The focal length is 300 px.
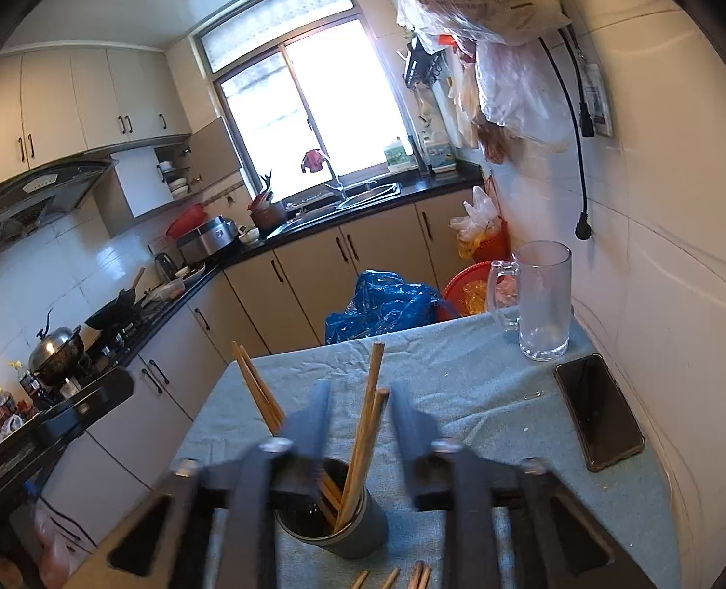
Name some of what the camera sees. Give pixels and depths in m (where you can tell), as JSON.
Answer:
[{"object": "glass mug", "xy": [544, 302]}, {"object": "dark cup", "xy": [358, 533], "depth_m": 0.183}, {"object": "black phone", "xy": [599, 412], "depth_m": 0.240}]

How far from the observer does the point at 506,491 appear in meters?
0.061

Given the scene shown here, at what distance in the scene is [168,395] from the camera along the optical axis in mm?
974

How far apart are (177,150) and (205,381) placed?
1660 mm

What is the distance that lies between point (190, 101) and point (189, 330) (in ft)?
5.417

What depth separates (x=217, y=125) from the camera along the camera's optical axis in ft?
5.307

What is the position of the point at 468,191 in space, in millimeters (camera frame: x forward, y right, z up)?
(1223, 474, 470)

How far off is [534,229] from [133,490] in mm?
1608

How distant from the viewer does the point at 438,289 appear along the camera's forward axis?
1.454 m

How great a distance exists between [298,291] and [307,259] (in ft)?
0.640

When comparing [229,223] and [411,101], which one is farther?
[229,223]

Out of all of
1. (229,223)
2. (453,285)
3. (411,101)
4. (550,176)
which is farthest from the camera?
(229,223)

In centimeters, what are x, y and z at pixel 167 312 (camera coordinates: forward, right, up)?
(109.2, -85.5, -6.7)

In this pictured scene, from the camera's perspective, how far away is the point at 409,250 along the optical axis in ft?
4.535

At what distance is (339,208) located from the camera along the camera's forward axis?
1520mm

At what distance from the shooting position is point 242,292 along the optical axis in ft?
5.233

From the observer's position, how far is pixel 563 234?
58.1cm

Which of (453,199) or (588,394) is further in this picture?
(453,199)
